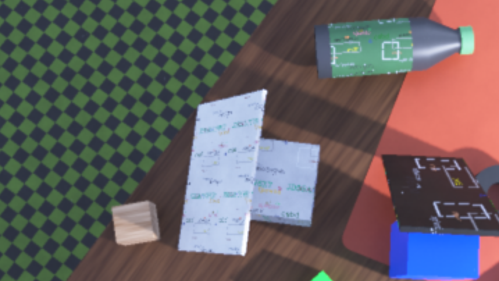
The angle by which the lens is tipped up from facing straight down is 11°.
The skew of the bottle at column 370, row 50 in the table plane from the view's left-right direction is 4°.
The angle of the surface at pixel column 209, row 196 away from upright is 36°.
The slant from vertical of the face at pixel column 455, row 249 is 90°.
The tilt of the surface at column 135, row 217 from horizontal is 0°.
